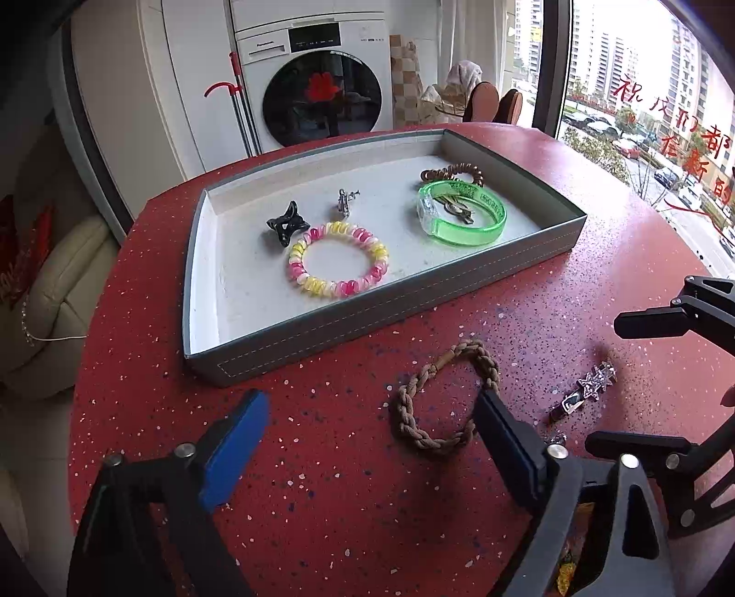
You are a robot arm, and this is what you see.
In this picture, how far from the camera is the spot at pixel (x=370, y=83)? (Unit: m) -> Estimated at 0.898 m.
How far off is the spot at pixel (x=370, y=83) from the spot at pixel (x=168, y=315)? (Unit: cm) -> I get 121.1 cm.
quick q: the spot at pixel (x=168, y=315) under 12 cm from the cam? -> Nope
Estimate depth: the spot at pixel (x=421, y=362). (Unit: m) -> Its depth is about 0.149 m.
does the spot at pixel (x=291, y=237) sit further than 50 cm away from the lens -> Nope
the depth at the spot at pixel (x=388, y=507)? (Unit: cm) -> I'd say 10.5 cm.
